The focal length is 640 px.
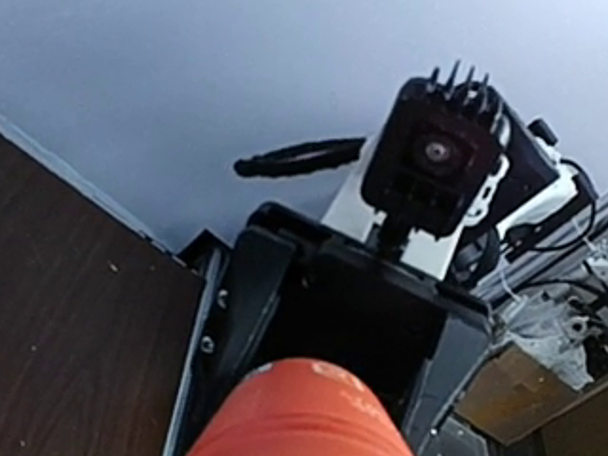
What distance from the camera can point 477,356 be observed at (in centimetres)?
20.4

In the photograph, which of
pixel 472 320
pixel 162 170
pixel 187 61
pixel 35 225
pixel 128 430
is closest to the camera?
pixel 472 320

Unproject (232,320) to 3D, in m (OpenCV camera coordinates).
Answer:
(-0.021, 0.028, 0.191)

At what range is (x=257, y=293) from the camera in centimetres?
20.0

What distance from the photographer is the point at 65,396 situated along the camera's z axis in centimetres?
49.8

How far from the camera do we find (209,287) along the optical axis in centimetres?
71.5

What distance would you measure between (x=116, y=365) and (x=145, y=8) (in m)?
0.351

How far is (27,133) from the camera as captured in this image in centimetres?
69.6

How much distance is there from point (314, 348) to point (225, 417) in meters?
0.124

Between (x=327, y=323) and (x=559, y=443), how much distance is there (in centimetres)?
306.7

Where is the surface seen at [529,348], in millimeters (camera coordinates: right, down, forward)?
(310, 166, 835)

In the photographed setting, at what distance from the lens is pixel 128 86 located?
0.658m

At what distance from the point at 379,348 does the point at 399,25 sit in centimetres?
45.5

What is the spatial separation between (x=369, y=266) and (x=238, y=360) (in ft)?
0.209

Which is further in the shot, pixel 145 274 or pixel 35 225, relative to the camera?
pixel 145 274

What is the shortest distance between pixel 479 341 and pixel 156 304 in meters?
0.483

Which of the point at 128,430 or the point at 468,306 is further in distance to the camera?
the point at 128,430

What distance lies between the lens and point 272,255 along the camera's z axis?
0.211 meters

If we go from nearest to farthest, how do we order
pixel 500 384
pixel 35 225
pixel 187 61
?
pixel 35 225
pixel 187 61
pixel 500 384

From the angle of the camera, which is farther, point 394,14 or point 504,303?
point 504,303

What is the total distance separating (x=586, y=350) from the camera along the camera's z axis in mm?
881

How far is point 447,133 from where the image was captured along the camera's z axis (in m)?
0.183

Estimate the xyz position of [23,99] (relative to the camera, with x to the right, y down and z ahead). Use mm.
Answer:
(-318, -145, 670)
